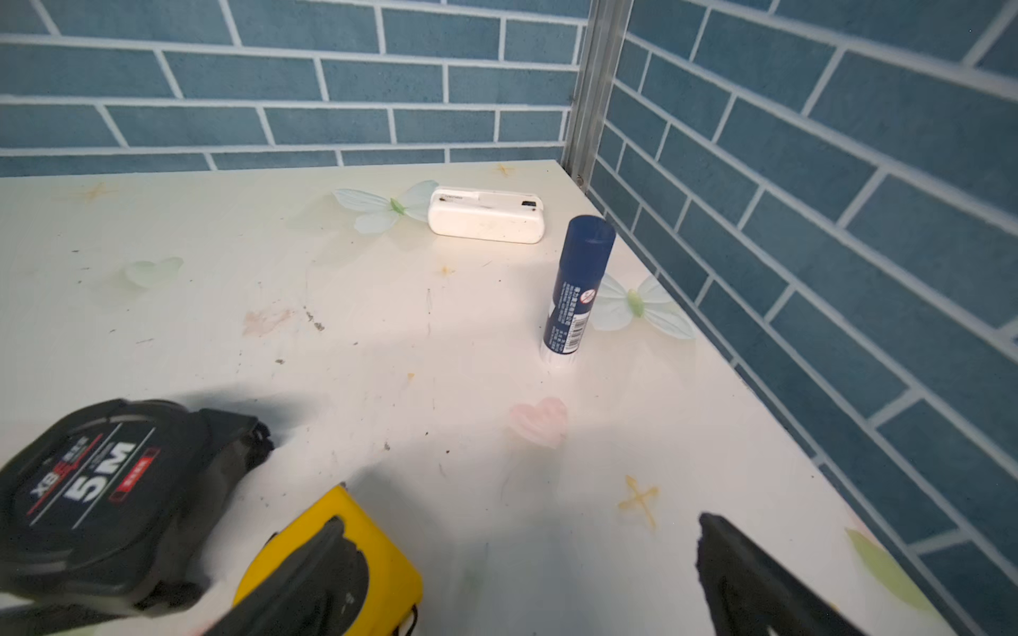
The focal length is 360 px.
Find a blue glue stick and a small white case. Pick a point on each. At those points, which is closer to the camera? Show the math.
Blue glue stick: at (578, 280), depth: about 19.7 cm
Small white case: at (488, 214), depth: about 32.0 cm
Comparison: 19.7 < 32.0
Closer: blue glue stick
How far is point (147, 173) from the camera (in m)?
0.369
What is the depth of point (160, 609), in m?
0.137
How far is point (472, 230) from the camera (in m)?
0.329
